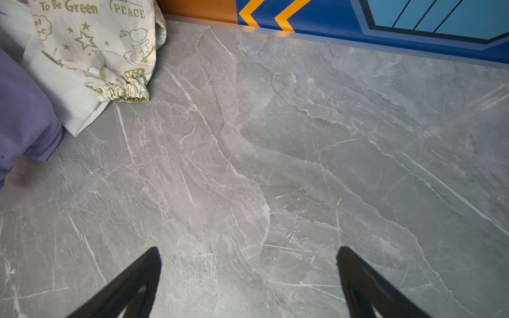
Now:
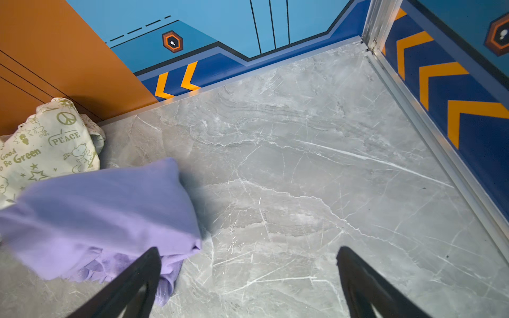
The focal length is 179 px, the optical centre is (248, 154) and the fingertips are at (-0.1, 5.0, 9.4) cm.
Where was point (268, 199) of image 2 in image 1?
[350, 205]
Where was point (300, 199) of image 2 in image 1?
[390, 224]
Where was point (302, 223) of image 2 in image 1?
[384, 252]
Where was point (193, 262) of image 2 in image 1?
[241, 229]
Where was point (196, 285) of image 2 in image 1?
[239, 256]
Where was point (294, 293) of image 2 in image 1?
out of view
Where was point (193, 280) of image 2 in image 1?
[236, 248]
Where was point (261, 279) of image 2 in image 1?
[318, 288]
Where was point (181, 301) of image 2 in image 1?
[217, 264]
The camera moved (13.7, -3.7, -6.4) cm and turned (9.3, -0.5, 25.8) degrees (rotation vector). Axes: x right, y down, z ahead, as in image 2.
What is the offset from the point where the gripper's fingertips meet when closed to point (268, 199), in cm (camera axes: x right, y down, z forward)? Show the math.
Match in image 1: (350, 205)
Lens distortion: small
Corrected for the turn = (350, 205) rotated by (-9.3, 0.5, -25.8) degrees = (375, 184)
Parallax in x = 375 - 268 = 107 px
Pixels from centre = 375 - 248 = 127 px
Depth = (focal length * move right - pixels from centre * move ahead) / parallax = (179 * 13.7 - 127 * (-6.4)) / 107 = (2452.3 - (-812.8)) / 107 = 3265.1 / 107 = 30.5 cm
Right of the camera: about 3.4 cm
Down from the camera: about 7.3 cm
Offset = (right, down, depth) - fingertips = (3.4, 7.3, 30.5) - (-0.1, 5.0, 9.4) = (3.5, 2.3, 21.1) cm
Between the fingers? no
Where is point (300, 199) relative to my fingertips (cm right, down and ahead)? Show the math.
Match in image 1: (390, 224)
Lens distortion: small
Corrected for the turn = (390, 224) rotated by (-9.3, 0.5, -25.8) degrees = (423, 184)
Parallax in x = 423 - 300 = 123 px
Pixels from centre = 423 - 248 = 175 px
Depth = (focal length * move right - pixels from centre * move ahead) / parallax = (179 * 13.7 - 175 * (-6.4)) / 123 = (2452.3 - (-1120)) / 123 = 3572.3 / 123 = 29.0 cm
Right of the camera: about 8.5 cm
Down from the camera: about 6.8 cm
Offset = (right, down, depth) - fingertips = (8.5, 6.8, 29.0) - (-0.1, 5.0, 9.4) = (8.6, 1.8, 19.6) cm
Between the fingers? no
